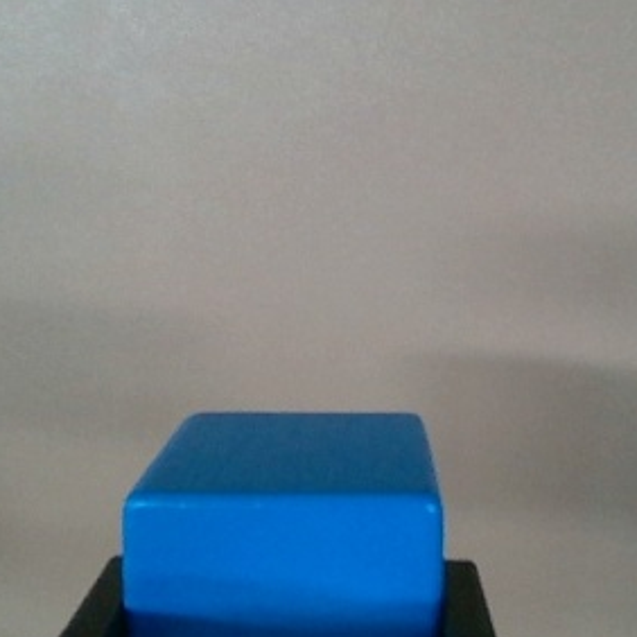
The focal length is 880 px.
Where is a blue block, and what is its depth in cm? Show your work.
Pixel: (283, 615)
Opposite edges: (125, 603), (441, 603)
Apparent span = 441 - 125 = 316 px
True span: about 4.8 cm
Distance = focal length * true span / apparent span = 880 * 4.8 / 316 = 13.4 cm
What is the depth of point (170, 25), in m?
0.32
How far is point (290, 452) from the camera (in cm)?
15.3
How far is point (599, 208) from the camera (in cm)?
31.1
